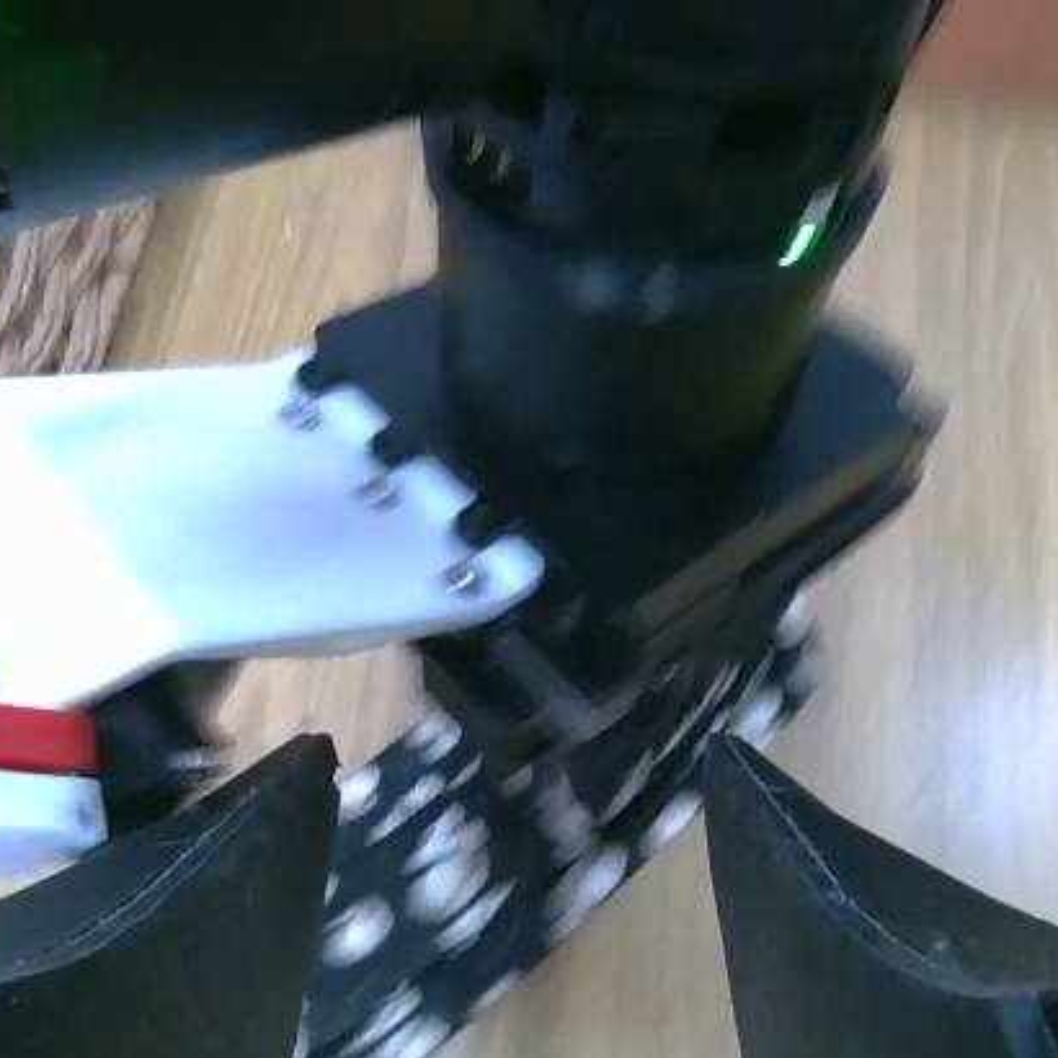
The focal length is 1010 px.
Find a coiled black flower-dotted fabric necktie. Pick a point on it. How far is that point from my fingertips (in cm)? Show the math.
Where the fingertips would meet: pixel (513, 759), depth: about 14.9 cm
Coiled black flower-dotted fabric necktie: pixel (473, 863), depth: about 24.7 cm
Ahead = object depth - fingertip depth = 24.7 - 14.9 = 9.8 cm
Right of the fingertips: about -1.4 cm
Down from the fingertips: about 3.8 cm
Straight-line distance = sqrt(ahead^2 + right^2 + down^2) = sqrt(9.8^2 + (-1.4)^2 + 3.8^2) = 10.6 cm
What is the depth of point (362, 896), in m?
0.247
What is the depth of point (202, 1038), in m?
0.101
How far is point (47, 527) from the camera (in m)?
0.117
